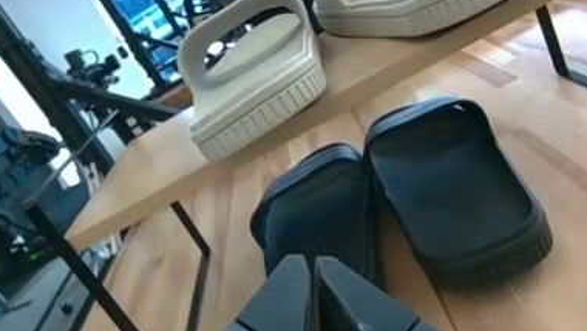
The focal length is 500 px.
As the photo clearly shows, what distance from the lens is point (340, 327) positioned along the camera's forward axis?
81 millimetres

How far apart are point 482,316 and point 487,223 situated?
0.059m

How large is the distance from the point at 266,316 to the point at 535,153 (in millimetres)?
382

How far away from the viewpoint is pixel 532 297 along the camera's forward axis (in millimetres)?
288

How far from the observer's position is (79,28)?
308.8cm

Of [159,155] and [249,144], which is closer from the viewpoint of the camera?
[249,144]

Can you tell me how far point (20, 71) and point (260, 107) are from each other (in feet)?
1.947

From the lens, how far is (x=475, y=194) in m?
0.350

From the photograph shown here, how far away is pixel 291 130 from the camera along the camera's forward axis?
0.860 feet

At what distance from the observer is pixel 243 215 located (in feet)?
1.897

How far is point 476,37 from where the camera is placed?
0.258 metres

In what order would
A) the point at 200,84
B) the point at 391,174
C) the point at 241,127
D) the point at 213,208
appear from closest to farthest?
the point at 241,127 < the point at 200,84 < the point at 391,174 < the point at 213,208

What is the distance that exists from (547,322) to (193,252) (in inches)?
14.99

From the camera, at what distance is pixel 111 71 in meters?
2.204

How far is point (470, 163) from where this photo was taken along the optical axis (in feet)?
1.250

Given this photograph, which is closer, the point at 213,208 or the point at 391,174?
the point at 391,174

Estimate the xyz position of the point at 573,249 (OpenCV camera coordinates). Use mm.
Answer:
(167, 50, 303)

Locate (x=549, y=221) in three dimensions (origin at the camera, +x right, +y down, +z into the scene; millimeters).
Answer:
(166, 37, 332)

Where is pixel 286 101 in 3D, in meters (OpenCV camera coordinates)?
(-0.004, -0.030, 0.240)

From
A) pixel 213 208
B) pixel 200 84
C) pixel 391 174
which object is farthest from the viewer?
pixel 213 208

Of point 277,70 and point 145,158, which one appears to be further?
point 145,158

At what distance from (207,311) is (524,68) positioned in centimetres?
40.4

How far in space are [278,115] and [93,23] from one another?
10.560 feet
